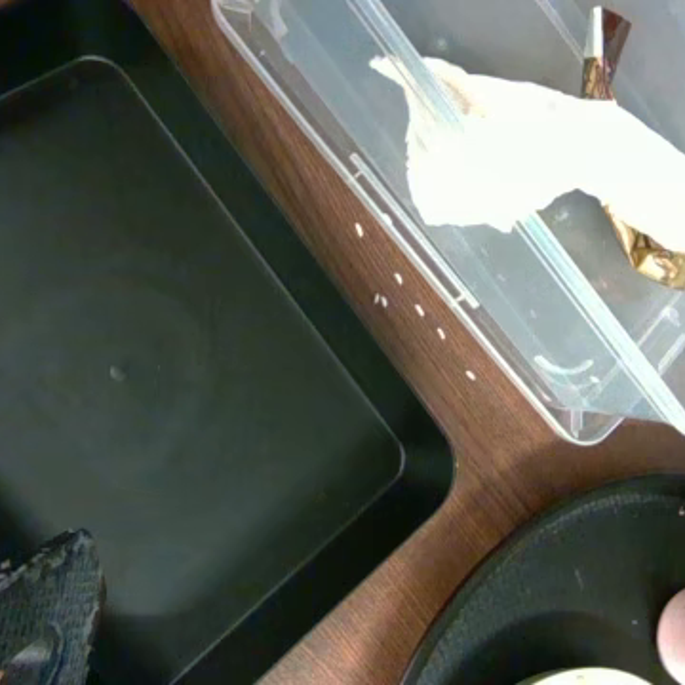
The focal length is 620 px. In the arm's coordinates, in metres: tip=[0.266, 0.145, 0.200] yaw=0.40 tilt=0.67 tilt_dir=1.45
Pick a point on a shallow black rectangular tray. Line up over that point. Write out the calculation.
Shallow black rectangular tray: pixel (92, 362)
Going straight down, the gripper lands at: (237, 460)
Error right in the image ~ -0.065 m
Error up in the image ~ 0.043 m
Image right, in the arm's axes = (cos(yaw), sin(yaw)) = (cos(0.40), sin(0.40)) = (0.921, 0.389)
Image up, in the arm's axes = (-sin(yaw), cos(yaw)) = (-0.389, 0.921)
Move = error right * image right + error up * image up = -0.065 * (0.921, 0.389) + 0.043 * (-0.389, 0.921) = (-0.077, 0.014) m
Target = tip + move = (0.266, 0.145) + (-0.077, 0.014) = (0.189, 0.159) m
Distance to move = sqrt((-0.077)**2 + 0.014**2) = 0.078 m
Lined up before moving (within 0.02 m)? 0.078 >= 0.02, so no
